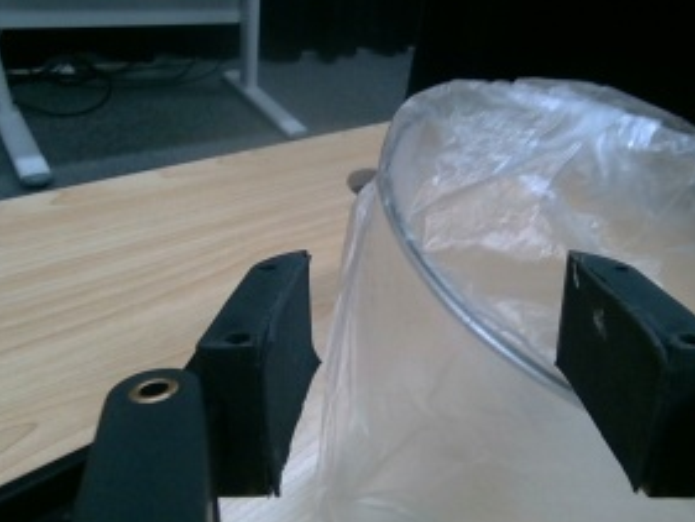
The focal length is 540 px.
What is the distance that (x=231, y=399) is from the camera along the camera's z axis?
0.241 feet

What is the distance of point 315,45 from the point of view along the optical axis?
7.412 feet

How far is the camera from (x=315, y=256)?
0.362 m

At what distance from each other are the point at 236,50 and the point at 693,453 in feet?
7.519

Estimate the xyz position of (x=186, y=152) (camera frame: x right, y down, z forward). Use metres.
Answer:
(-0.462, -0.315, 1.583)

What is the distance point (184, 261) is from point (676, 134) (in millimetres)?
274

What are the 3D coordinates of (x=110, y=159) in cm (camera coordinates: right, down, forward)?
(-64.2, -27.5, 149.5)

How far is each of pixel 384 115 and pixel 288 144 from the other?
1596 millimetres

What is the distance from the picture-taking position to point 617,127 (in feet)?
0.713

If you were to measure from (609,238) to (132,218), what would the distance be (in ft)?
0.952

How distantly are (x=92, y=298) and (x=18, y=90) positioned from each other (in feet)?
5.657

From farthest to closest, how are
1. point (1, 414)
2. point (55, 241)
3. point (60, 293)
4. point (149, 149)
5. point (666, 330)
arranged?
1. point (149, 149)
2. point (55, 241)
3. point (60, 293)
4. point (1, 414)
5. point (666, 330)

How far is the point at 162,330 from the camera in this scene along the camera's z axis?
29.8 cm

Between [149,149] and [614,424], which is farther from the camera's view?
[149,149]

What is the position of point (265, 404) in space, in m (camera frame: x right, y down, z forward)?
(-0.011, 0.020, 0.074)

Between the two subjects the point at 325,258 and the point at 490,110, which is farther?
the point at 325,258

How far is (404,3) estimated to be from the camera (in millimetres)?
2362

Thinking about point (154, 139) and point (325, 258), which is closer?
point (325, 258)

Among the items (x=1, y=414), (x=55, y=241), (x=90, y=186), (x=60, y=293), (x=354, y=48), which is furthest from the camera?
(x=354, y=48)

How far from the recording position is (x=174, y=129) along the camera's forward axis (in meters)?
1.666

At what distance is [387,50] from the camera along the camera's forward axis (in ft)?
8.130

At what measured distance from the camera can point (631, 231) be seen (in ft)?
0.704

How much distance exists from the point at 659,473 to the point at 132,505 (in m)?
0.067
